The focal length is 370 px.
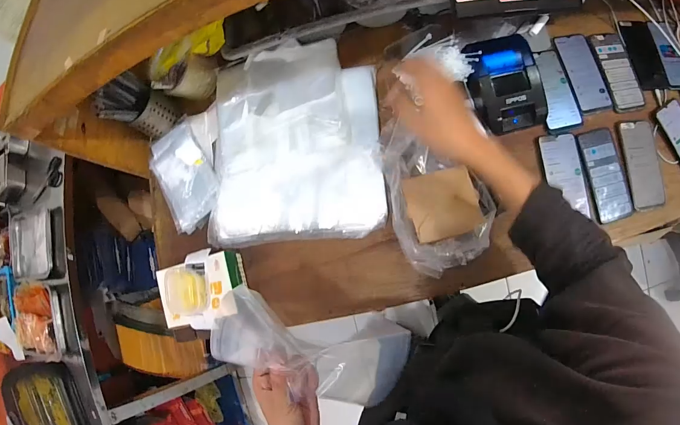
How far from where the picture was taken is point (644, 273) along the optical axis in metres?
1.075

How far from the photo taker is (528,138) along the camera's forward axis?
0.560 m

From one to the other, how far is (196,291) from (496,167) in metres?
0.505

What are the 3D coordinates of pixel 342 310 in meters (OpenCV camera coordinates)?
(0.001, 0.168, 0.629)

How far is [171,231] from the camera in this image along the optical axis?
0.735 m

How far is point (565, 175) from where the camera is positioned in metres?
0.540

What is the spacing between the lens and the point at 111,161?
0.678 m

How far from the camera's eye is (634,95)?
513 mm

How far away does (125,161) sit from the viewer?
71.3 centimetres

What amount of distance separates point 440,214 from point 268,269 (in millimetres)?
333

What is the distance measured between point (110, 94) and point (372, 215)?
53.9 cm

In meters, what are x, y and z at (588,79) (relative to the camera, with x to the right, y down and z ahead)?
(0.448, -0.248, 0.541)

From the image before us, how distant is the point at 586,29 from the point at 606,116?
19.5cm

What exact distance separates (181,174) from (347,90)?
36.6 centimetres

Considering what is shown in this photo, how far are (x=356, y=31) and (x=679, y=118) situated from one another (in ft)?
2.226

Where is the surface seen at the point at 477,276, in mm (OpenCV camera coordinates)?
(221, 107, 570)

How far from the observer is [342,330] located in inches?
22.79

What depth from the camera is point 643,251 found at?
1.107 meters
